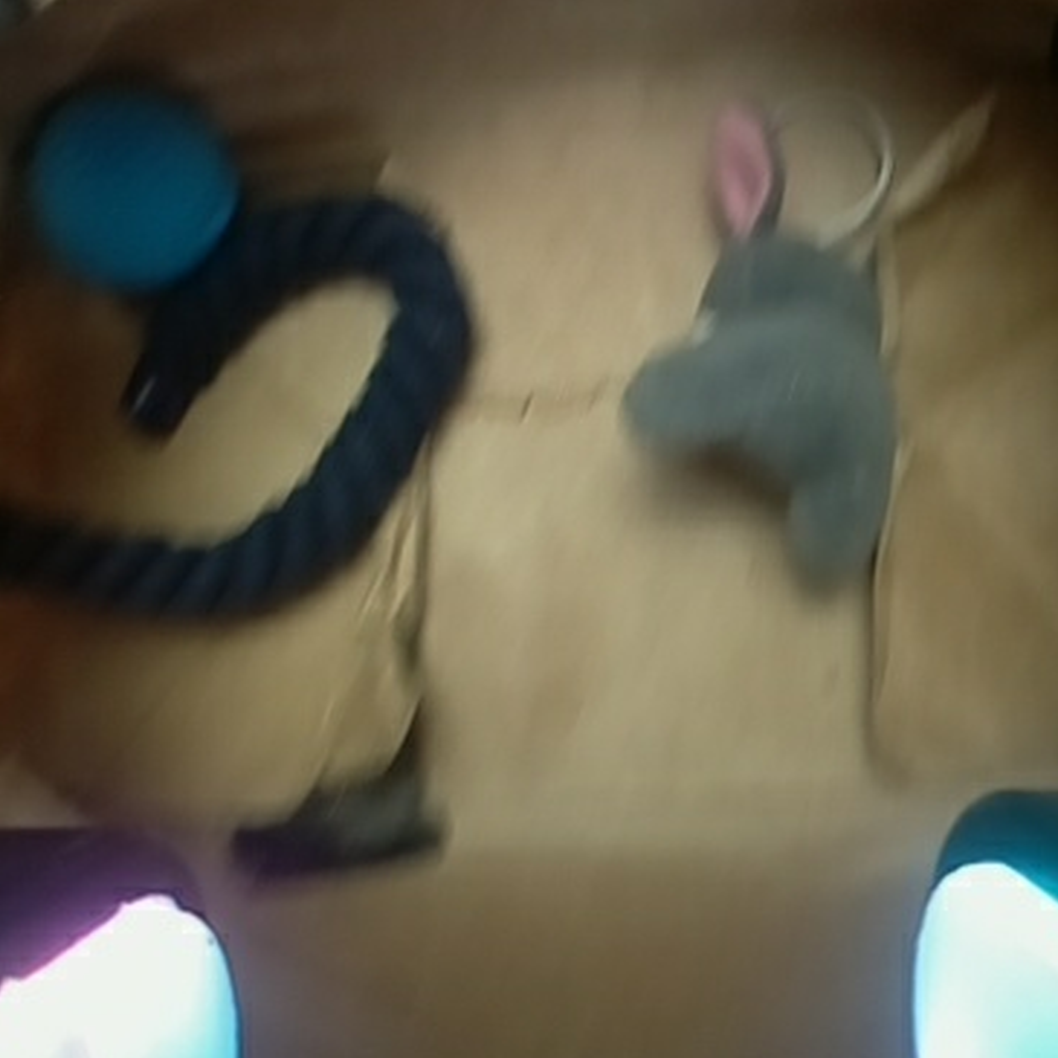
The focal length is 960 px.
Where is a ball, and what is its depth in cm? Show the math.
Position in the image: (126, 175)
Endpoints: (53, 108), (205, 260)
Apparent size = √((205 - 53)² + (260 - 108)²) = 215 px
Real size ≈ 4.2 cm
Distance from the camera = focal length × real size / apparent size = 960 × 4.2 / 215 = 18.8 cm
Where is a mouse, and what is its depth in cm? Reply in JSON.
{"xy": [795, 381], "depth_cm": 17.2}
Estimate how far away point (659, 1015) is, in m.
0.22
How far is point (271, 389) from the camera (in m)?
0.22
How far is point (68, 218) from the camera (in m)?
0.19
